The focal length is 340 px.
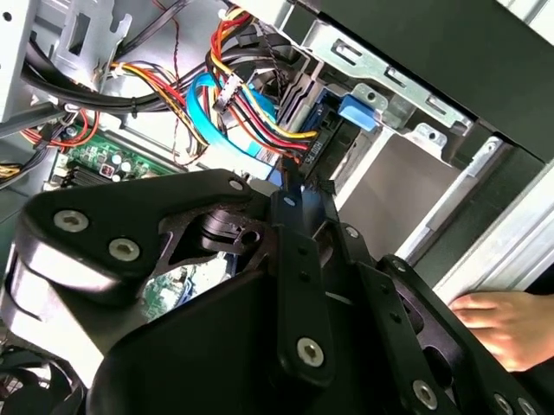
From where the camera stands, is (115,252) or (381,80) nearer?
(115,252)

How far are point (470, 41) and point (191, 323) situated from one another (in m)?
0.142

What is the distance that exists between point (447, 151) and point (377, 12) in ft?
0.240

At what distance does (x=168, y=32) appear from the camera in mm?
275

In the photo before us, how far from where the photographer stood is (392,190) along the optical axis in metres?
0.252

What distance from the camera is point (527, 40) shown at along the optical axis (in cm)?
13.2

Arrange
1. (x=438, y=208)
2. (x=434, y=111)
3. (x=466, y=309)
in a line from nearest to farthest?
1. (x=434, y=111)
2. (x=438, y=208)
3. (x=466, y=309)

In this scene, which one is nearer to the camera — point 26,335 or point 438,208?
point 26,335

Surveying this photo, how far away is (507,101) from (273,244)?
120mm

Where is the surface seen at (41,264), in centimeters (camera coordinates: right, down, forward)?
(-4.4, 1.1, 6.4)

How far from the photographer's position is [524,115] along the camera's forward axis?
144 millimetres

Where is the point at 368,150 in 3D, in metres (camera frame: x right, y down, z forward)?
(0.046, -0.028, 0.169)

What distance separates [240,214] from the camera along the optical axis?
0.109 meters

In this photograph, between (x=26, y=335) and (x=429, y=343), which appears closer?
(x=26, y=335)

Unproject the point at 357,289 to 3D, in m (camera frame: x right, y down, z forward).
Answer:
(0.023, 0.024, 0.097)

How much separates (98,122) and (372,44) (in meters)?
0.237

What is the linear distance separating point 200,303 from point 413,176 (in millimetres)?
195

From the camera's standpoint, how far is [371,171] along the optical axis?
30.4 cm

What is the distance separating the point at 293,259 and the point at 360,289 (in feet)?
0.072

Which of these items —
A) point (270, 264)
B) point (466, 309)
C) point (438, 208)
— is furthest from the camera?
point (466, 309)

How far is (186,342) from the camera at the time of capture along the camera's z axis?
6.4cm

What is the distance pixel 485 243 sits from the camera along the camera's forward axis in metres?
0.380

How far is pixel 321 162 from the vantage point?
0.558 feet
